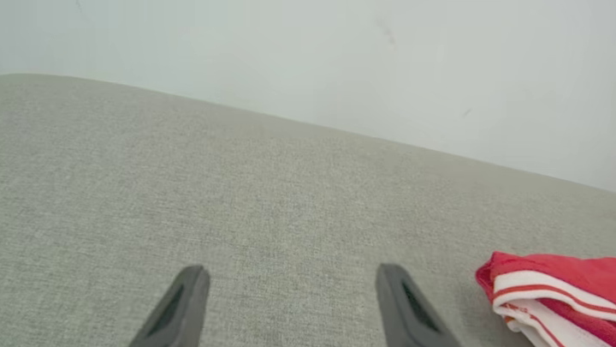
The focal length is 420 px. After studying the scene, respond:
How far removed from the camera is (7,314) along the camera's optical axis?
0.172 meters

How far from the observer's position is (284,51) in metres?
0.597

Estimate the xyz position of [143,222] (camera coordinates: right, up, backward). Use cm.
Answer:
(-9.6, -2.8, -23.7)

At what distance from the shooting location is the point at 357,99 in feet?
2.075

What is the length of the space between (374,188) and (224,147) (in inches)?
4.80

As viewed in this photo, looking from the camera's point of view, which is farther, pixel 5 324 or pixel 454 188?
pixel 454 188

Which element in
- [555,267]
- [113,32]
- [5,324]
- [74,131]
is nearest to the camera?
[5,324]

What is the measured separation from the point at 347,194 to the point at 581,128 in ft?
1.749

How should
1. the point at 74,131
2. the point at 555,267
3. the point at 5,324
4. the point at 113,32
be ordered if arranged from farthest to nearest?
1. the point at 113,32
2. the point at 74,131
3. the point at 555,267
4. the point at 5,324

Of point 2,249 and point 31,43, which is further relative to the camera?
point 31,43

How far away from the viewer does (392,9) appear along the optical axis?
57.5cm

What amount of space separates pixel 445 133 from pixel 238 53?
0.329 m

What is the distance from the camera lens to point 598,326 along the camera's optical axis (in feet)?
0.648

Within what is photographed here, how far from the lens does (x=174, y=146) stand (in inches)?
12.69

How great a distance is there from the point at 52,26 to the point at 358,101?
45.0cm

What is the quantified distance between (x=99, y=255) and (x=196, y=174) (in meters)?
0.098

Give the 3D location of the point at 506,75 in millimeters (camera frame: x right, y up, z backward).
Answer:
(279, 137, -625)

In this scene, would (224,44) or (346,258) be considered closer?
(346,258)

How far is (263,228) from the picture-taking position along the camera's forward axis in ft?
0.837

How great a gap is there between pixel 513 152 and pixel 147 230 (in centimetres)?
61.4

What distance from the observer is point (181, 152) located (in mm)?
314

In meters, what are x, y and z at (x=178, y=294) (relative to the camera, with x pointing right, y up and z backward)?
(-0.028, -0.026, -0.089)

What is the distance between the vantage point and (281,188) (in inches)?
11.76
